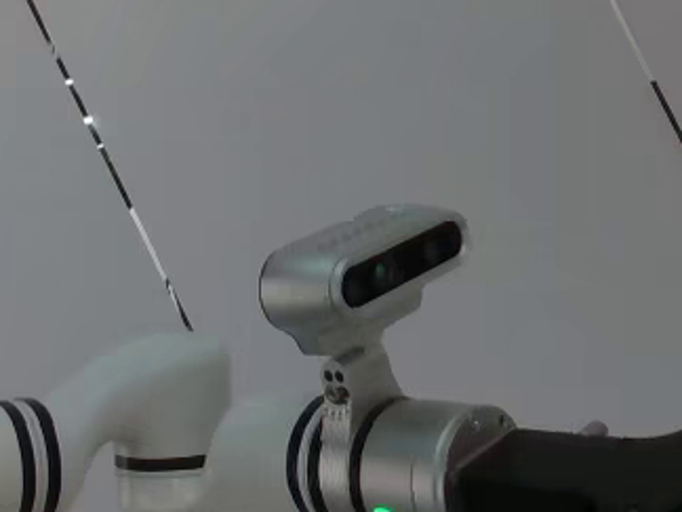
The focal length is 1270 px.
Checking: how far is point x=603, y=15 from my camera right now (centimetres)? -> 99.3 cm
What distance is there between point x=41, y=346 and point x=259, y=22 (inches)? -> 11.2 in
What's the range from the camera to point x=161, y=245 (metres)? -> 0.928 m
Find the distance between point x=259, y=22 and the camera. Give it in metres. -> 0.951 m
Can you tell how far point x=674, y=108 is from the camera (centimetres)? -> 98.7 cm
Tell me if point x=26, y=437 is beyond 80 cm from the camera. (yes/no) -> no
